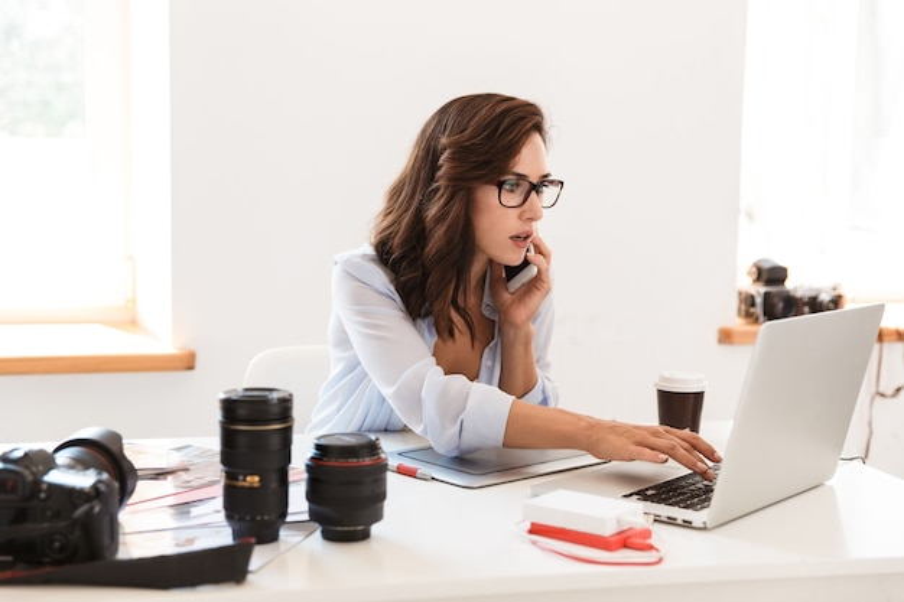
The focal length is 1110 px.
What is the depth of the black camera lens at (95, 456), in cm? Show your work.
Edges: (60, 442), (133, 492)
Real span parallel to the image plane ≈ 9.9 cm
Span in the image = √((133 - 60)² + (492 - 442)²) = 88 px
Depth = focal length · real span / span in the image = 1110 · 9.9 / 88 = 124.9 cm
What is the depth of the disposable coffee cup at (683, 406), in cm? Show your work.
Edges: (680, 373), (680, 429)
Real span parallel to the image plane ≈ 9.0 cm
Span in the image = 429 - 373 = 56 px
Depth = focal length · real span / span in the image = 1110 · 9.0 / 56 = 178.4 cm
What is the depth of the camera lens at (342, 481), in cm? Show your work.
Edges: (346, 432), (346, 542)
Real span parallel to the image plane ≈ 12.0 cm
Span in the image = 542 - 432 = 110 px
Depth = focal length · real span / span in the image = 1110 · 12.0 / 110 = 121.1 cm
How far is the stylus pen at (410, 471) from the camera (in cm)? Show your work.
Edges: (388, 465), (432, 478)
Real span parallel to the image plane ≈ 6.4 cm
Span in the image = √((432 - 388)² + (478 - 465)²) = 46 px
Depth = focal length · real span / span in the image = 1110 · 6.4 / 46 = 154.4 cm
